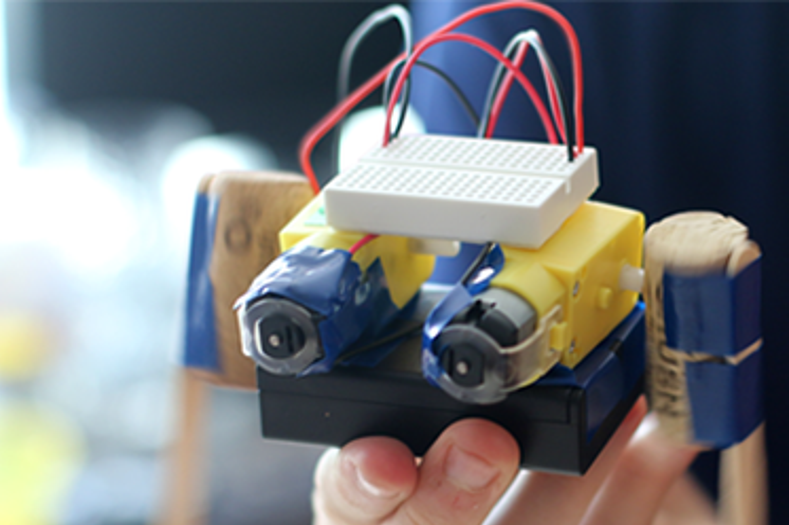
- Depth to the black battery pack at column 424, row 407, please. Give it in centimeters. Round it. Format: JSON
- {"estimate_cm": 28}
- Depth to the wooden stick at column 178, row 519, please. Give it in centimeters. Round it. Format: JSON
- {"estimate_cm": 38}
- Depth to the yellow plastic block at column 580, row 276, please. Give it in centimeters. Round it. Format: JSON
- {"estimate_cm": 27}
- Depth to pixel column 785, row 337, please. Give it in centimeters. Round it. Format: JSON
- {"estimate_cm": 47}
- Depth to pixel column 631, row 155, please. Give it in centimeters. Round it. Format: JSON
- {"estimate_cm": 47}
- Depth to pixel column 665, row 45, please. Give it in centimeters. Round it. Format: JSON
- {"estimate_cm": 46}
